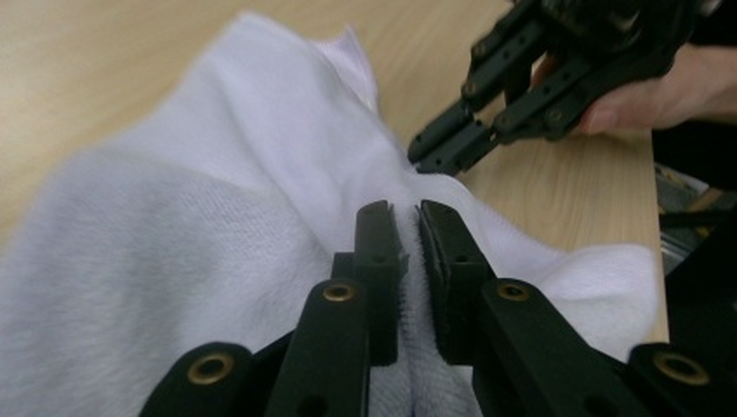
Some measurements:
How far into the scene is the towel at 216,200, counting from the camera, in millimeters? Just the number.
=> 162
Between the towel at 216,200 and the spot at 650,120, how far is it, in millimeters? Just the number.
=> 230
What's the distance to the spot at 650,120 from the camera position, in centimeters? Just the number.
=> 20.5
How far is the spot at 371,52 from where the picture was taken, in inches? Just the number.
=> 11.3
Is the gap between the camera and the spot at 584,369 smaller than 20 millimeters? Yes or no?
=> no
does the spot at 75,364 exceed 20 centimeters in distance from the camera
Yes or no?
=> no
